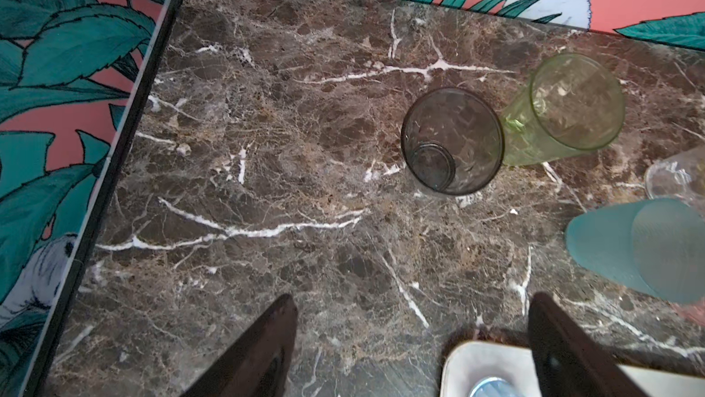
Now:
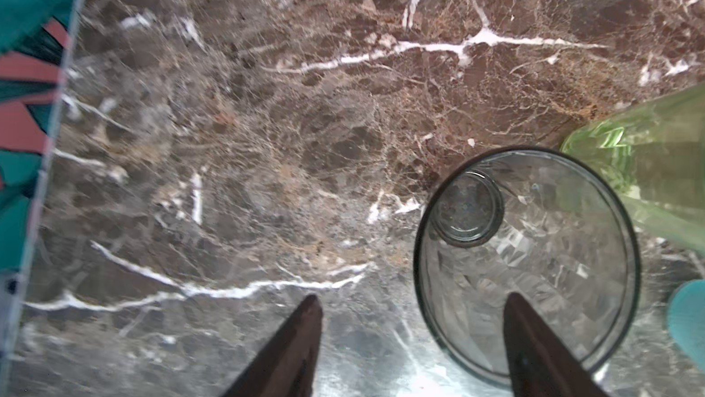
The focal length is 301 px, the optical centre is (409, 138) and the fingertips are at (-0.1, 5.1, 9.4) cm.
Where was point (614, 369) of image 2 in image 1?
[534, 279]
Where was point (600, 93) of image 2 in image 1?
[512, 99]
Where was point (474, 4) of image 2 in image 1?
[433, 45]
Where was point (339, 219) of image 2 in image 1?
[344, 179]
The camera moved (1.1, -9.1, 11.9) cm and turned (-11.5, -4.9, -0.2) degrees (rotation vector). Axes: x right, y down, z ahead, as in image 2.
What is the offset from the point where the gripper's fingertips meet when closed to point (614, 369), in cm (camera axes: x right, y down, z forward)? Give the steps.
Same point in image 1: (534, 279)
Lens distortion: small
Without the rotation = (534, 279) rotated by (11.5, 4.9, 0.2) degrees = (555, 215)
Shift in y = 215 − 369 = -154 px
Pixels from centre = 215 − 138 = 77 px
Depth = (focal length × move down − pixels from centre × move ahead) / shift = (301 × (-9.1) − 77 × 11.9) / (-154) = (-2739.1 − 916.3) / (-154) = -3655.4 / (-154) = 23.7 cm
Right of the camera ≈ 16.2 cm
Down from the camera ≈ 17.1 cm
Offset = (right, down, depth) − fingertips = (16.2, 17.1, 23.7) − (-0.1, 5.1, 9.4) = (16.3, 12.0, 14.3) cm
If I closed now, would that point be between the fingertips? no
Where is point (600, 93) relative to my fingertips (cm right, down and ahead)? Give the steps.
Same point in image 1: (512, 99)
Lens distortion: small
Without the rotation = (512, 99) rotated by (11.5, 4.9, 0.2) degrees = (548, 33)
Shift in y = 33 − 93 = -60 px
Pixels from centre = 33 − 138 = -105 px
Depth = (focal length × move down − pixels from centre × move ahead) / shift = (301 × (-9.1) − (-105) × 11.9) / (-60) = (-2739.1 − (-1249.5)) / (-60) = -1489.6 / (-60) = 24.8 cm
Right of the camera ≈ 15.8 cm
Down from the camera ≈ -3.5 cm
Offset = (right, down, depth) − fingertips = (15.8, -3.5, 24.8) − (-0.1, 5.1, 9.4) = (15.9, -8.6, 15.4) cm
If I closed now, would that point be between the fingertips? no
